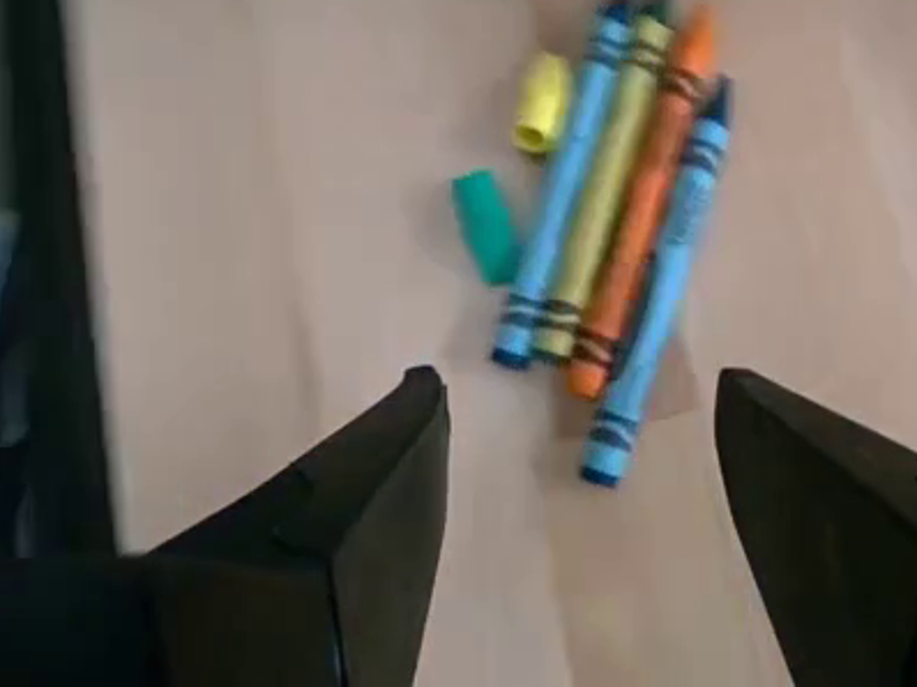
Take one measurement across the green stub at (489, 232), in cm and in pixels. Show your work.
Actual size ≈ 2.5 cm
Endpoints: (465, 176), (510, 279)
Apparent size = √((510 - 465)² + (279 - 176)²) = 112 px
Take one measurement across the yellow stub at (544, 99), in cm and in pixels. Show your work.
Actual size ≈ 2.3 cm
Endpoints: (534, 152), (554, 55)
Apparent size = √((554 - 534)² + (152 - 55)²) = 99 px
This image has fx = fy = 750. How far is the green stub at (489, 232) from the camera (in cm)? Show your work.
Depth = focal length · actual size / apparent size = 750 · 2.5 / 112 = 16.7 cm
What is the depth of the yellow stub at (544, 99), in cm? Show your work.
Depth = focal length · actual size / apparent size = 750 · 2.3 / 99 = 17.4 cm
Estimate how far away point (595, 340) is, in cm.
15.5
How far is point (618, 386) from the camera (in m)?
0.15
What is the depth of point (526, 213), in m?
0.17
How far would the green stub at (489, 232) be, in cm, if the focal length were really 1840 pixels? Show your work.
Depth = focal length · actual size / apparent size = 1840 · 2.5 / 112 = 41.1 cm
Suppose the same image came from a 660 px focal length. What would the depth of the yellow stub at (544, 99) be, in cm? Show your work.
Depth = focal length · actual size / apparent size = 660 · 2.3 / 99 = 15.3 cm
